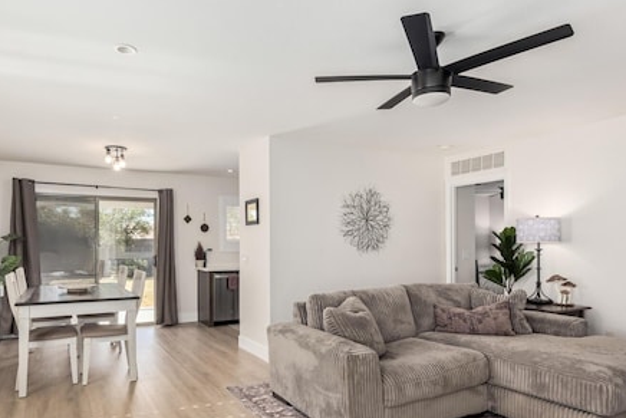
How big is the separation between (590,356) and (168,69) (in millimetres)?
3353

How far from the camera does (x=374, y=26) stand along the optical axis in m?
2.50

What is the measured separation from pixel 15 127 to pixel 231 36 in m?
2.95

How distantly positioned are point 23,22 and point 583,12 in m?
2.89

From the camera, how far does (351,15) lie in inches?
93.5

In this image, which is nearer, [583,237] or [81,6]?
[81,6]

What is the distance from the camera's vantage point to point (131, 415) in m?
3.01

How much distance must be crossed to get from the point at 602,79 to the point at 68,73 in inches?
147

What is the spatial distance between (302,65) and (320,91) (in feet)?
1.68

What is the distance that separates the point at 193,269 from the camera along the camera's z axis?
7079 mm

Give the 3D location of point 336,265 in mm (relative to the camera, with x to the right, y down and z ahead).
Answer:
(257, 669, 5197)

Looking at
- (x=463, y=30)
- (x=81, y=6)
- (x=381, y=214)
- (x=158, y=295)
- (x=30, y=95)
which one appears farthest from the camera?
(x=158, y=295)

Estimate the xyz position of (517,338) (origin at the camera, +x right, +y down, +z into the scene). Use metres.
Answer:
(1.62, 1.05, 3.67)

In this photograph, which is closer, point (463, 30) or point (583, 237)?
point (463, 30)

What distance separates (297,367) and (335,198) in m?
2.51

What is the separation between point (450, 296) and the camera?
14.0ft

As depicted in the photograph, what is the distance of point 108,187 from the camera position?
6.44 metres

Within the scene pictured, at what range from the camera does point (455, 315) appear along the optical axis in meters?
3.94

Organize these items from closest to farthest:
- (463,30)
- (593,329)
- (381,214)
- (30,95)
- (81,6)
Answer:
1. (81,6)
2. (463,30)
3. (30,95)
4. (593,329)
5. (381,214)

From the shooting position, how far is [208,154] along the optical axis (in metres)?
5.62

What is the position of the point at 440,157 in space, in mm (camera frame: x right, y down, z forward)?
(1653, -664, 6176)

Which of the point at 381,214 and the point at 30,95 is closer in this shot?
the point at 30,95

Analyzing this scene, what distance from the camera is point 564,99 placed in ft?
12.8
